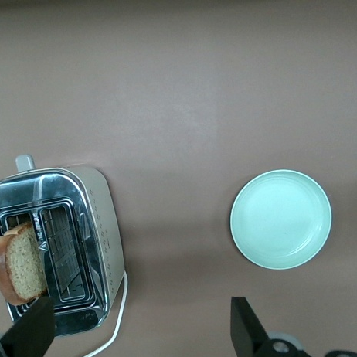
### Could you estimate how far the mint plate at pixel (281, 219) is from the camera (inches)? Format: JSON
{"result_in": 23.7}

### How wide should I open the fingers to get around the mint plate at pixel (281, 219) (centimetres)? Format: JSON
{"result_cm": 20.1}

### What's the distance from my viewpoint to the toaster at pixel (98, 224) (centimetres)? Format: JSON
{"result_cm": 45.1}

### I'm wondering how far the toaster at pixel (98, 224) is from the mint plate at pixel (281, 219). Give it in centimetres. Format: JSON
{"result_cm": 36.8}

